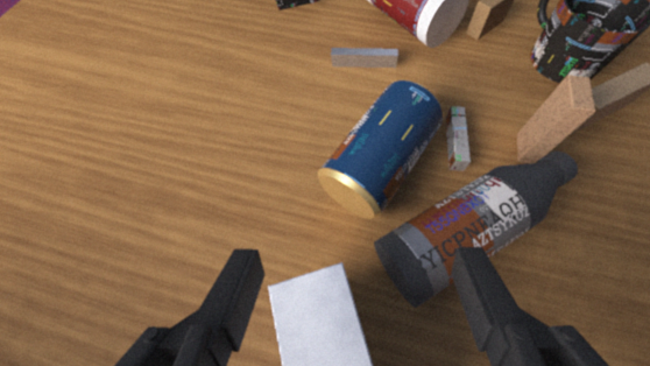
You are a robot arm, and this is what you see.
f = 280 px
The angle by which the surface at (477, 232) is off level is 18°.
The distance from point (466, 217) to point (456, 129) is 11.4 cm.
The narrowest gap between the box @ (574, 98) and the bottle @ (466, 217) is 0.6 cm.
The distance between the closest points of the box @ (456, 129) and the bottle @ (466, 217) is 2.1 cm.
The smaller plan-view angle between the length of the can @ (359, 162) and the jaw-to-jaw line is 56°.
